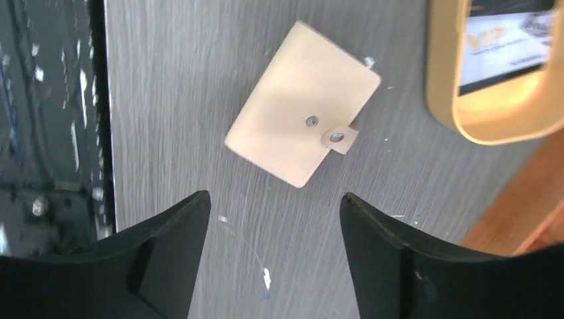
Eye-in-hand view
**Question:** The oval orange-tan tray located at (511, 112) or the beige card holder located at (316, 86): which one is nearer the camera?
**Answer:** The closer one is the beige card holder.

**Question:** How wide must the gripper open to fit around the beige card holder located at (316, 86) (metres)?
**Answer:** That'd be about 0.086 metres.

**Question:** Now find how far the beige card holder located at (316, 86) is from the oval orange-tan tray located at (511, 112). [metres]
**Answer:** roughly 0.172 metres

